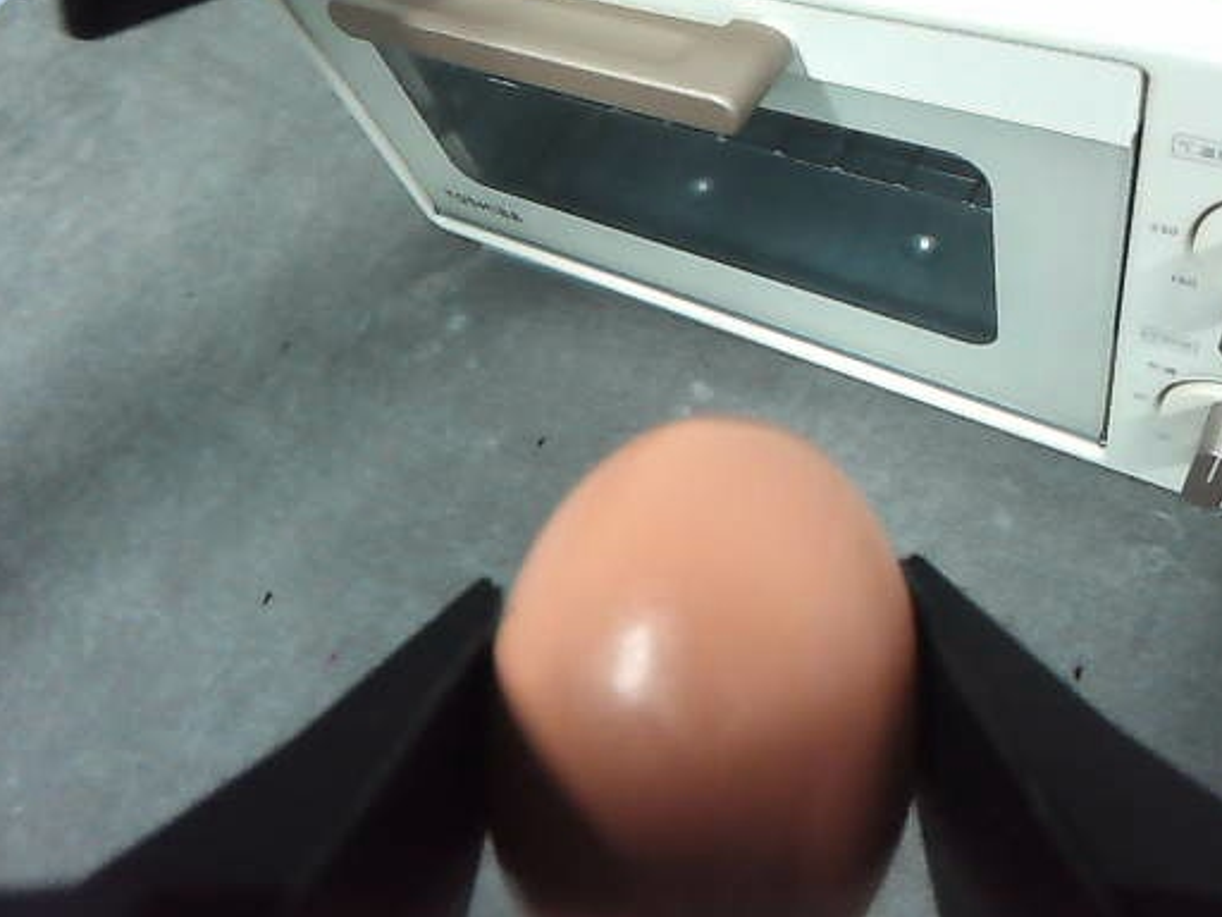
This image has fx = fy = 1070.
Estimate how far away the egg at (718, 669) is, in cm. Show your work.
Physical size ≈ 3.9 cm
Edges: (494, 666), (912, 672)
Size in pixels = √((912 − 494)² + (672 − 666)²) = 418 px
Distance from the camera = focal length × physical size ÷ size in pixels = 1070 × 3.9 ÷ 418 = 10.0 cm
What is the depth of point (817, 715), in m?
0.094
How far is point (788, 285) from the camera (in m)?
0.366
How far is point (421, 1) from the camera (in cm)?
29.1
